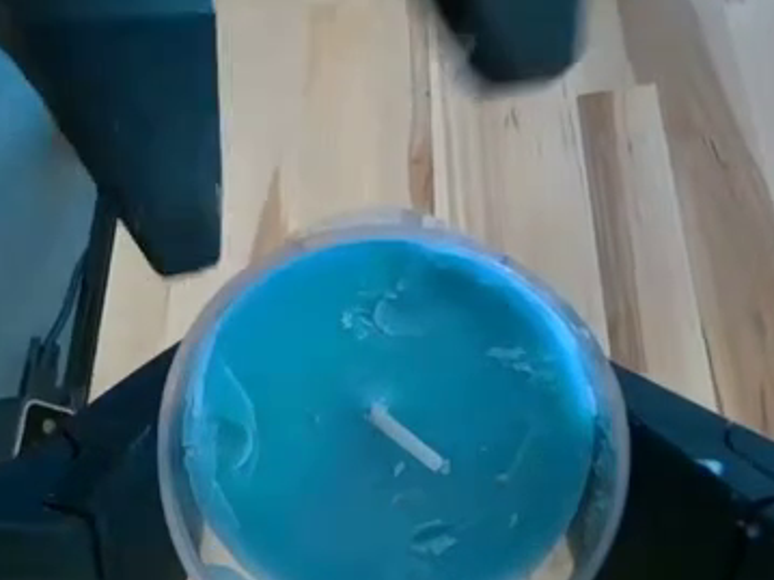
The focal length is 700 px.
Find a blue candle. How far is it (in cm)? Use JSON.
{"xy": [391, 417], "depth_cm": 7.9}
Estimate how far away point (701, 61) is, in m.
0.41
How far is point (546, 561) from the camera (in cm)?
7.7
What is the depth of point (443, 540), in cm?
7.8
